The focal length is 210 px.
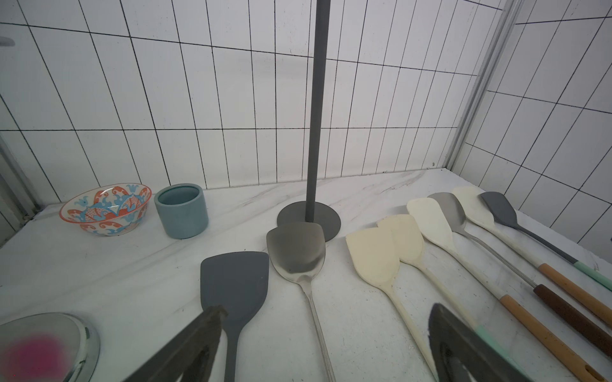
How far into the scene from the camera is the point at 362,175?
659 mm

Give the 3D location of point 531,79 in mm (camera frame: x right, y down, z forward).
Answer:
(579, -286, 579)

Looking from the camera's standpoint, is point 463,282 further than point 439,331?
Yes

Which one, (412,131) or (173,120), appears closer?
(173,120)

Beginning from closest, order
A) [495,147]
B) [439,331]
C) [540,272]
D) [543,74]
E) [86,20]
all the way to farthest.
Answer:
[439,331], [86,20], [540,272], [543,74], [495,147]

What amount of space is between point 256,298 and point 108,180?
0.45m

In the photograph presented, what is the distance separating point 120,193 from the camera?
41.3cm

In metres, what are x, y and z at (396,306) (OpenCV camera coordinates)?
(0.117, 0.158, 0.317)

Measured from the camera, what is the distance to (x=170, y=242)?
0.37 metres

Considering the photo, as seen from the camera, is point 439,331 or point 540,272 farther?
point 540,272

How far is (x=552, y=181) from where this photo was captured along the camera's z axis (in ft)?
1.83

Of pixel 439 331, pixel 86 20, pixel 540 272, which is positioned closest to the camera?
pixel 439 331

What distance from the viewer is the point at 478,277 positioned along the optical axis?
1.230 ft

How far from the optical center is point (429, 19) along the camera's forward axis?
55.3 cm

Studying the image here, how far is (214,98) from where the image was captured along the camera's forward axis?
0.48m

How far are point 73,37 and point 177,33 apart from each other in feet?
0.51

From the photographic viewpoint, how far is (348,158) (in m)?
0.68

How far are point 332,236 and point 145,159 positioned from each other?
451 millimetres

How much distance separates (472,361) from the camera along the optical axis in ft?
0.21

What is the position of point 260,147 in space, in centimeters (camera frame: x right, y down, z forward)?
(-14.8, -11.1, 56.8)

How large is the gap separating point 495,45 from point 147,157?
98.0cm

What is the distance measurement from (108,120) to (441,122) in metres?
0.90

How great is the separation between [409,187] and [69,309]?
2.321 feet
